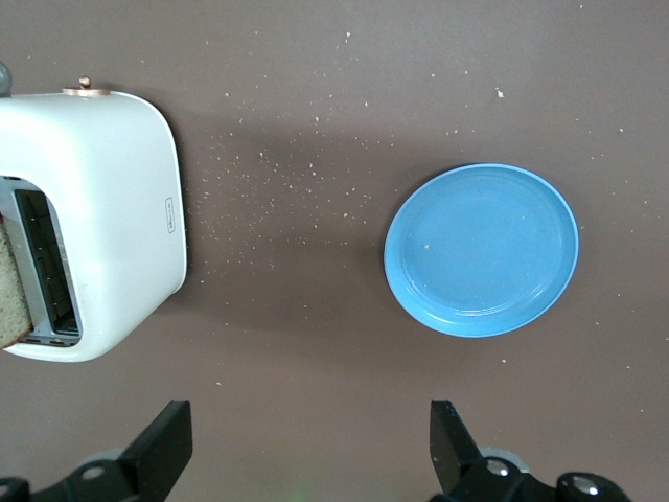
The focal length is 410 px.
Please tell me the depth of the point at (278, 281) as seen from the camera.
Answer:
489 mm
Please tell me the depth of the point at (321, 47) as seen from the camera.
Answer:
385 mm
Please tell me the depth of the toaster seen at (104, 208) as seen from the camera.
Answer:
317 mm
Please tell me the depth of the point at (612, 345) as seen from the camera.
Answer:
478 mm
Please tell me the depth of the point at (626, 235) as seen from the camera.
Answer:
425 mm
